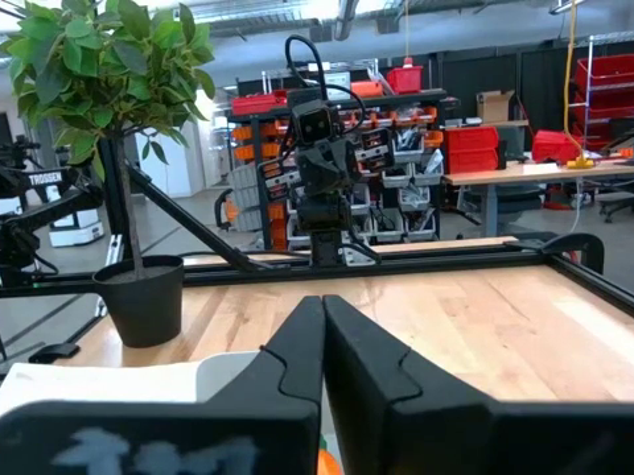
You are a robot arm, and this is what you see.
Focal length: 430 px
| lens-to-point at (562, 359) distance | 45.0 centimeters |
| the point at (239, 319) range from camera | 58.2 centimeters |
| depth to the point at (490, 243) | 78.0 centimeters |
| d(the point at (239, 319), the point at (268, 46)) | 412.6 centimeters |
| the point at (568, 177) z-depth | 198.2 centimeters |
